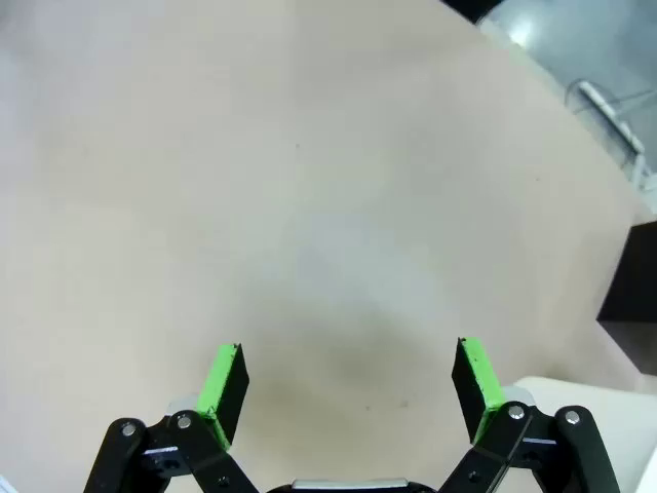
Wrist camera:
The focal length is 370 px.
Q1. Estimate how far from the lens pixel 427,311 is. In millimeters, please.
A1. 256 millimeters

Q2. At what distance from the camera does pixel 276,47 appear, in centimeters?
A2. 26.2 centimeters

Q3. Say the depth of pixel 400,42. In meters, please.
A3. 0.277 meters

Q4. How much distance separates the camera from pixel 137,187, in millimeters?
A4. 239 millimeters

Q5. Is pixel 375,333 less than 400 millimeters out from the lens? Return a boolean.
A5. true

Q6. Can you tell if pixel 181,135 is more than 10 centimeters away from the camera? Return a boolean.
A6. true

